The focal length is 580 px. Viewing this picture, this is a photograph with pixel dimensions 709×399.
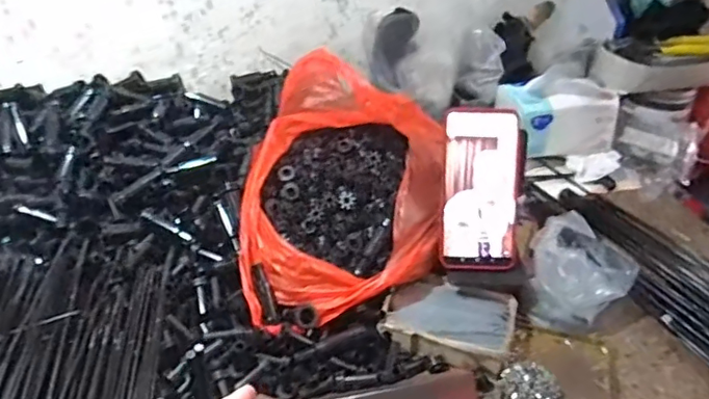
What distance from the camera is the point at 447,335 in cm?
57.7

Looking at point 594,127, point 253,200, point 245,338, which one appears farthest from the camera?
point 594,127

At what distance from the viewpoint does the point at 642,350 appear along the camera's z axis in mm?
590

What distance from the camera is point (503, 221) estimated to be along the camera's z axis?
1.954 ft

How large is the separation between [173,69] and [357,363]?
50.9cm

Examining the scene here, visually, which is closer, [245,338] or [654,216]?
[245,338]

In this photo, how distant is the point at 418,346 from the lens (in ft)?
1.90

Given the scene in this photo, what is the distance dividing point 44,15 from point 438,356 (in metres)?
0.65

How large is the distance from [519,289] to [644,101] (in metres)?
0.43

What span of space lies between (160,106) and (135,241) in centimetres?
20.6

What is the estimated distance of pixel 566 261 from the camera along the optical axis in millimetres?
590

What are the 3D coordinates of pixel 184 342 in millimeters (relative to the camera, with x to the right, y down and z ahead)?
(-167, 140, 570)

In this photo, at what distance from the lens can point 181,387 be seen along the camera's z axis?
1.770ft

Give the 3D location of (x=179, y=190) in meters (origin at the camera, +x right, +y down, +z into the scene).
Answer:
(-0.202, -0.010, 0.671)

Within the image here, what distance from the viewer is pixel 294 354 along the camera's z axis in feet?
1.83

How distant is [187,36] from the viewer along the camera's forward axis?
81.3 centimetres

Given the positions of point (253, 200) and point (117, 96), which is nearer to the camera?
point (253, 200)

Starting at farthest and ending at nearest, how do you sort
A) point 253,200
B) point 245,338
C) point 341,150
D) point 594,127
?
1. point 594,127
2. point 341,150
3. point 253,200
4. point 245,338

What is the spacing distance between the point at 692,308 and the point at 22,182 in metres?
0.77

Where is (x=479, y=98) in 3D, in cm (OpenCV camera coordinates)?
(18.5, -15.0, 85.6)

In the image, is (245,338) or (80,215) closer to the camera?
(245,338)

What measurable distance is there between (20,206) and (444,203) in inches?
18.52

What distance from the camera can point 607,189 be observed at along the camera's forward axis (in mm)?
807
